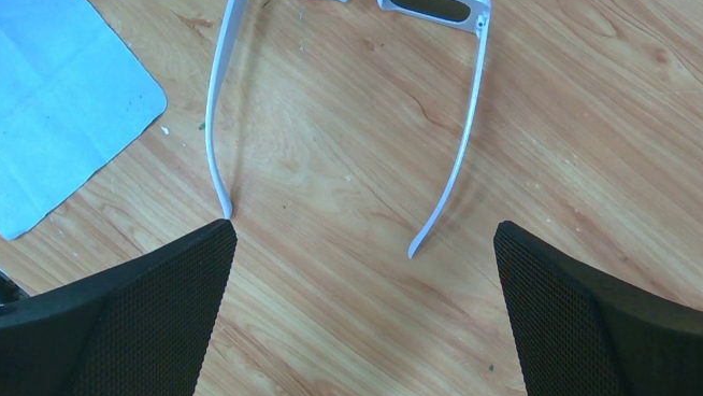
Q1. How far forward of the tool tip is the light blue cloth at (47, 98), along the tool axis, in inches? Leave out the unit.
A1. 5.8

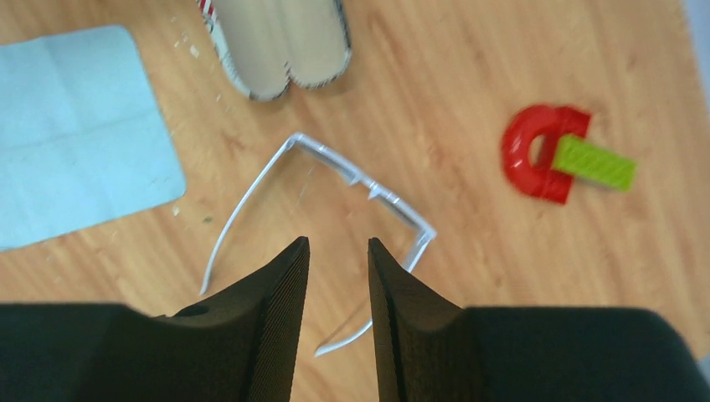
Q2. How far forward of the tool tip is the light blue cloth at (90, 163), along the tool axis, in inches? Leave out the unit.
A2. 4.4

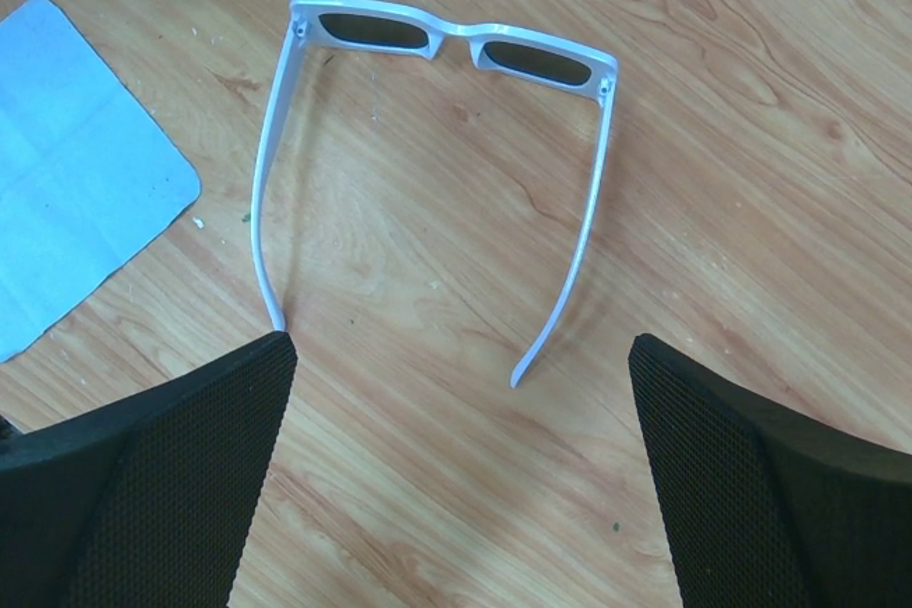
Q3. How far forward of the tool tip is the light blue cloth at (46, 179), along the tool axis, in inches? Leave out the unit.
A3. 5.7

